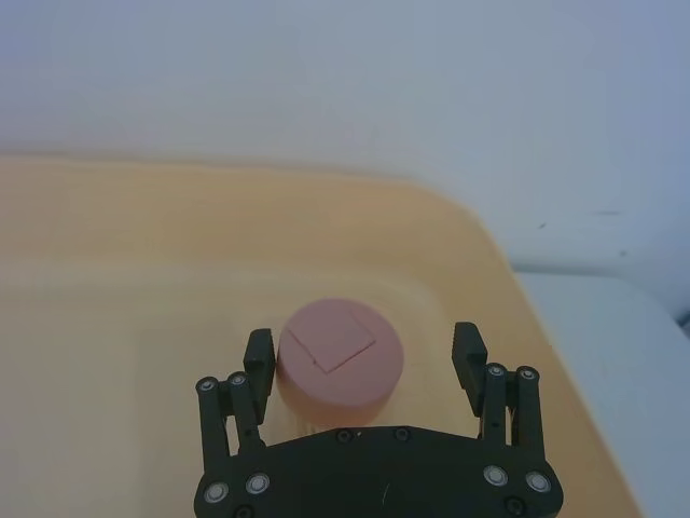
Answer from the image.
Find the depth of the surface at 74,297.
A. 15.8 centimeters
B. 24.4 centimeters

B

Q: distance between the surface at 212,414 and the surface at 216,430?

0.6 centimeters

Check whether the surface at 212,414 lies at a greater depth than the surface at 601,33.
A. No
B. Yes

A

What's the camera depth reading for the surface at 27,22?
A. 20.3 centimeters
B. 68.7 centimeters
C. 11.0 centimeters
D. 37.3 centimeters

A

What is the depth value of the surface at 216,430?
A. 8.6 centimeters
B. 19.0 centimeters
C. 12.8 centimeters
D. 28.2 centimeters

C

depth of the surface at 340,285
A. 28.2 centimeters
B. 54.5 centimeters

A

Estimate the camera's range to the surface at 509,201.
A. 30.4 centimeters
B. 61.2 centimeters

A

